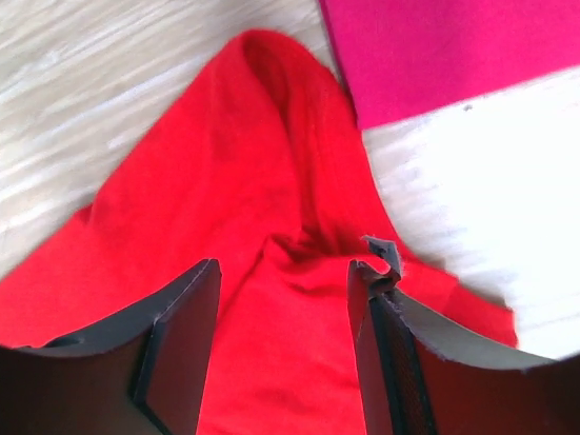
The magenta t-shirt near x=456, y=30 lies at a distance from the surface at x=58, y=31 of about 18.9 cm.
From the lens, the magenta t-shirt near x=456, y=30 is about 17.7 cm away.
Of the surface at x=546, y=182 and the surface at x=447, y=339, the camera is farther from the surface at x=546, y=182.
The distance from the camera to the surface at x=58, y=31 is 20.3 cm.
